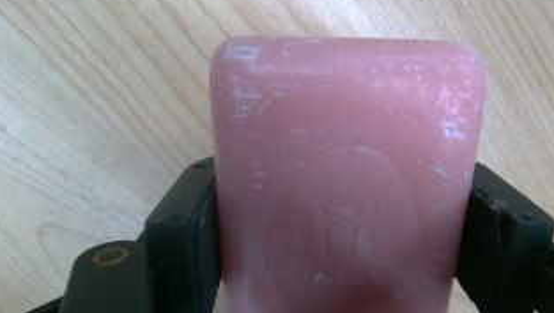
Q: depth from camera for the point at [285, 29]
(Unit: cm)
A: 12.2 centimetres.
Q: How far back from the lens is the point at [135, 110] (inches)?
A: Approximately 5.0 inches.
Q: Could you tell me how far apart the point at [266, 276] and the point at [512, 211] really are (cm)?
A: Around 4.7 centimetres.
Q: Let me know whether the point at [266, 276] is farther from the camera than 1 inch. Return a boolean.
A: true
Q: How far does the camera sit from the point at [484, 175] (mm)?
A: I'd estimate 79 millimetres.
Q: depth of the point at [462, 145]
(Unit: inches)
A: The camera is 2.5 inches from the point at [462, 145].
